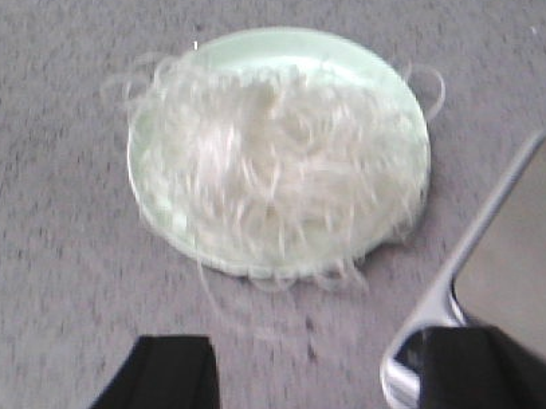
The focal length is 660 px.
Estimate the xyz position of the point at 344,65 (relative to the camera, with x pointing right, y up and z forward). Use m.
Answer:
(0.048, 0.094, 0.445)

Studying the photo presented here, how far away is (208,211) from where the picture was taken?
14.06 inches

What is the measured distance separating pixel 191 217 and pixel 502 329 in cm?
17.6

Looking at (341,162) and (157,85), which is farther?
(157,85)

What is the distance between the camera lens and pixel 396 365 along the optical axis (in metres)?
0.335

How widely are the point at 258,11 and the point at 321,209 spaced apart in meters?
0.211

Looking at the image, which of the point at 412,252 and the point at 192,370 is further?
the point at 412,252

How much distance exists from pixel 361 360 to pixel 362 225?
0.073 meters

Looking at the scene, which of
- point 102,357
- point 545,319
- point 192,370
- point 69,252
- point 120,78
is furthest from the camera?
point 120,78

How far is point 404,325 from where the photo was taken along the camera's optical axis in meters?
0.347

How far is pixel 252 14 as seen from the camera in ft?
1.595

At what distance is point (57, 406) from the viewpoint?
35.4 centimetres

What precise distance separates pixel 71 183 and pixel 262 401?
18.2cm

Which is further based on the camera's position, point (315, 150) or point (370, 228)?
point (370, 228)

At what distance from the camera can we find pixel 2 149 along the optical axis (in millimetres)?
435

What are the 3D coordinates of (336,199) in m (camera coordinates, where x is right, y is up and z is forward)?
(0.033, 0.003, 0.340)

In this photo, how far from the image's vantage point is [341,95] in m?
0.382

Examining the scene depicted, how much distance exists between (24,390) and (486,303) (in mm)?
246

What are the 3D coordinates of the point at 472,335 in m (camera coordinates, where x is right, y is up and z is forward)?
(0.033, -0.021, 0.107)

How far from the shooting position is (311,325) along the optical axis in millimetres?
370

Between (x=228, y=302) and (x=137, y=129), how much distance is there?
124mm

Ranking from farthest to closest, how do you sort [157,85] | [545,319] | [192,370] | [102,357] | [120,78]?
[120,78]
[157,85]
[102,357]
[545,319]
[192,370]

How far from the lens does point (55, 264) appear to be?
39.4 centimetres
